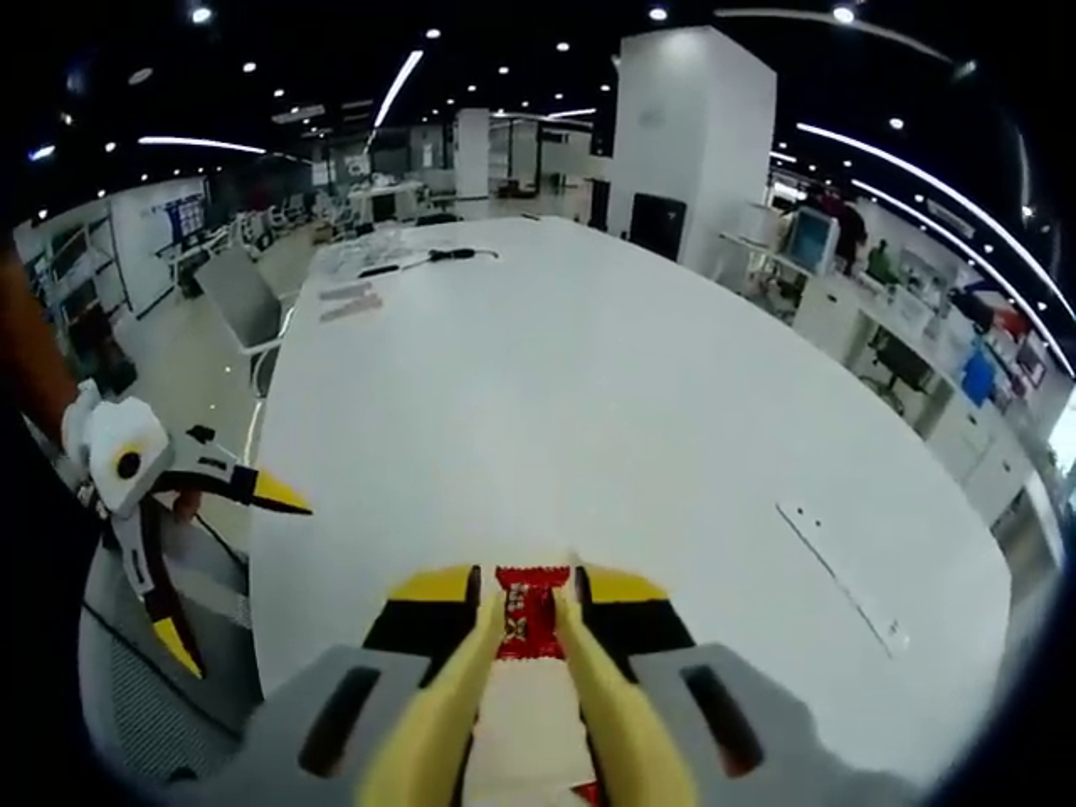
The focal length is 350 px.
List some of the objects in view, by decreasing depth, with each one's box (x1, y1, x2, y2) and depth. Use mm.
- gray office chair: [284, 193, 309, 229], 4574 mm
- gray office chair: [267, 205, 294, 237], 4508 mm
- computer monitor: [372, 193, 397, 224], 4228 mm
- gray office chair: [197, 247, 296, 398], 1010 mm

